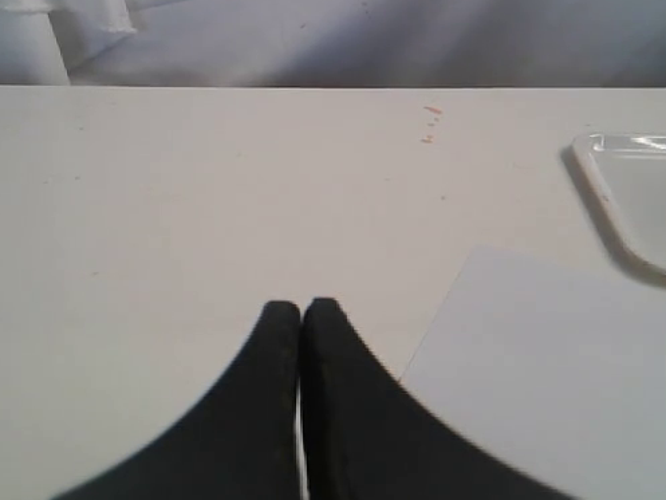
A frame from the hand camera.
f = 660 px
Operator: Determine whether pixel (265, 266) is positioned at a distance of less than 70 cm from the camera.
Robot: yep
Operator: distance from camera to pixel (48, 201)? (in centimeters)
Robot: Around 49.6 cm.
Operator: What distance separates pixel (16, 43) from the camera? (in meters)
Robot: Close to 0.732 m.
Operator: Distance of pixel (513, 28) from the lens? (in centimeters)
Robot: Around 78.7 cm.
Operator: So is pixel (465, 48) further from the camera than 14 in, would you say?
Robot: yep
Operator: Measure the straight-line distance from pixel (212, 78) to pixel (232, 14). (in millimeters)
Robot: About 87 mm.
